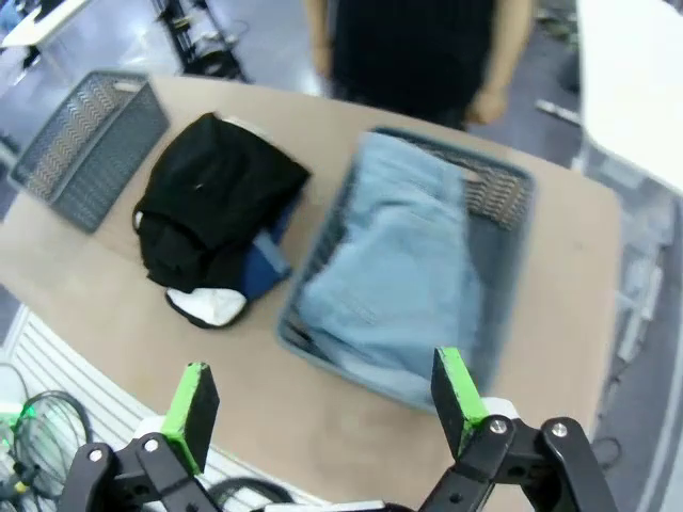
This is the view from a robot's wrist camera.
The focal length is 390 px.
the depth at point (295, 235)?
A: 6.3 cm
B: 27.1 cm
C: 13.0 cm
D: 56.3 cm
-> D
the depth at point (168, 266)?
A: 73.7 cm
B: 47.2 cm
C: 30.2 cm
D: 115.1 cm
-> B
the depth at point (336, 66)?
A: 81.3 cm
B: 168.1 cm
-> A
